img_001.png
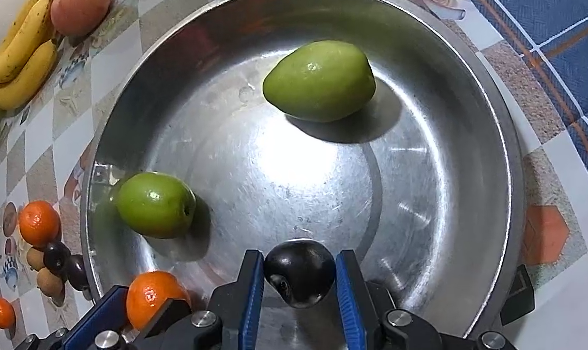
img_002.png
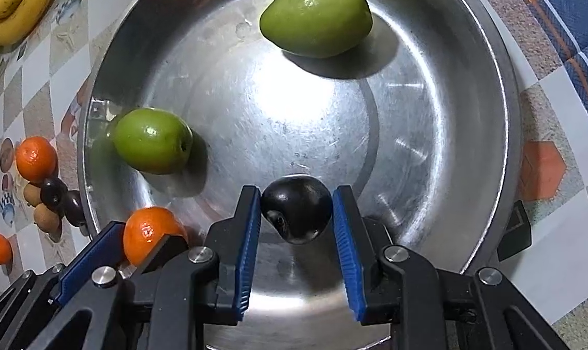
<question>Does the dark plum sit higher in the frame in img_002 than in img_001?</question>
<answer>Yes</answer>
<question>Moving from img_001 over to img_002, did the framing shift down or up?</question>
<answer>Down</answer>
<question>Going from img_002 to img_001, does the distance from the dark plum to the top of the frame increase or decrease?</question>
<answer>Increase</answer>
